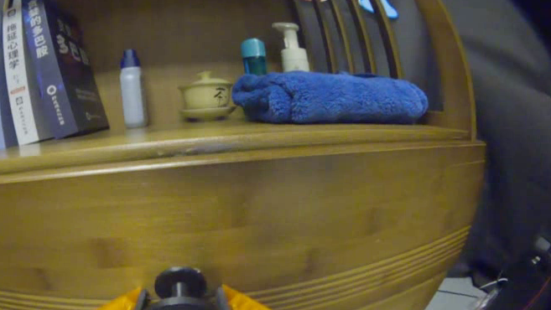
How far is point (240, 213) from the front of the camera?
133 millimetres

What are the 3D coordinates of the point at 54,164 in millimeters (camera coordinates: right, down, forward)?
(-108, 2, 104)

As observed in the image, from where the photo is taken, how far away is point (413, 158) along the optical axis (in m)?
0.17

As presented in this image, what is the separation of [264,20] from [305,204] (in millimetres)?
478

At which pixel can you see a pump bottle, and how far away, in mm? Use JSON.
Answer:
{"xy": [291, 49], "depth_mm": 427}

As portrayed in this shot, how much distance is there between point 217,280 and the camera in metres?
0.13

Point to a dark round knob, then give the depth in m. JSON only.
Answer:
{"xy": [180, 307], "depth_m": 0.088}

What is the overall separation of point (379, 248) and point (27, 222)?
0.21 m

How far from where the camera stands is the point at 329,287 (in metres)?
0.16

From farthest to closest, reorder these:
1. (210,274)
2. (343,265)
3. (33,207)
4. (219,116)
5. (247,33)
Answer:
1. (247,33)
2. (219,116)
3. (343,265)
4. (210,274)
5. (33,207)

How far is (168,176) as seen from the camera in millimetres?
119

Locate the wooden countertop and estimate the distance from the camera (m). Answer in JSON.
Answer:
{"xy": [161, 147], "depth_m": 0.126}

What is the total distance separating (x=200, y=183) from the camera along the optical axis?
12.5cm

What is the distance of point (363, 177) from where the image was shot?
0.507ft

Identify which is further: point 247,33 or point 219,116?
point 247,33

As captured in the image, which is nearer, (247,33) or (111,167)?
(111,167)

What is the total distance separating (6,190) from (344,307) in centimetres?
23.4

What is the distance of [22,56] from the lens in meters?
0.22

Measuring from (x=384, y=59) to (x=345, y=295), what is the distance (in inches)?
12.67

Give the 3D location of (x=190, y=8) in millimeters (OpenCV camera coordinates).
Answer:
(-129, -323, 436)

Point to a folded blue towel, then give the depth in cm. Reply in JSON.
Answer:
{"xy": [329, 98], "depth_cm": 22.1}

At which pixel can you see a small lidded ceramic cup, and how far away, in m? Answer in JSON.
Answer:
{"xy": [208, 95], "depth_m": 0.365}

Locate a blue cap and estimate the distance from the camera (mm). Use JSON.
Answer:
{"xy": [129, 59], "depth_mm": 341}
